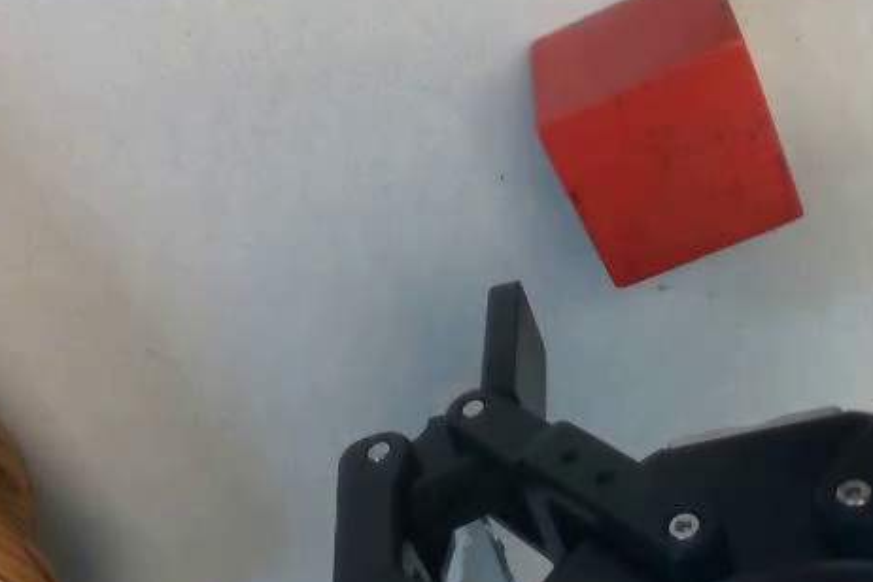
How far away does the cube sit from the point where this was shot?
257 millimetres
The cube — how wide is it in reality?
48 millimetres
